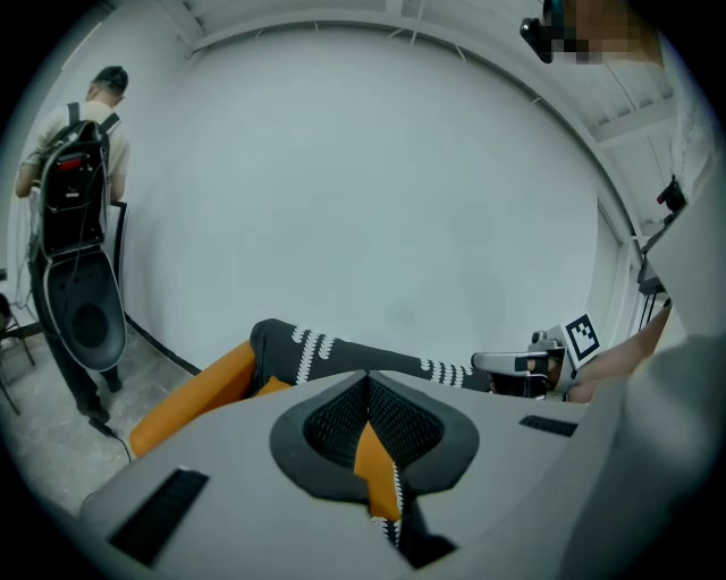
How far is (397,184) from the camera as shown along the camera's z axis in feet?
2.197

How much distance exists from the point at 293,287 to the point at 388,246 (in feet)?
1.449

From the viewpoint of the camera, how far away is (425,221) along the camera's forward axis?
689mm

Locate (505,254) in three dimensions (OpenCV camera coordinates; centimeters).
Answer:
(72.3, -18.2, 70.9)

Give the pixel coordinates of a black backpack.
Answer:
(70, 170)

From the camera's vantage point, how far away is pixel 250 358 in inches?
23.49

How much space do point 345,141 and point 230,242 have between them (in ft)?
2.339

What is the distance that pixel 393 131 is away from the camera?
25.16 inches

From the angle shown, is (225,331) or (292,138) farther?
(225,331)

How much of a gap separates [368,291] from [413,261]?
0.768 feet

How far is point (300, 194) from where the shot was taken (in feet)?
2.167

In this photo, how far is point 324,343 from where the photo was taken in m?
0.695

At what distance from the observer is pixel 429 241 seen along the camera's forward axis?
2.293 ft

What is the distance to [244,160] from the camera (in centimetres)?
62.2

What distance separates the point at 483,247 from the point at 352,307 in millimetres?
682

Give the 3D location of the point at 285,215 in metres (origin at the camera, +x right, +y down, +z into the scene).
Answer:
(-0.333, -0.323, 0.670)
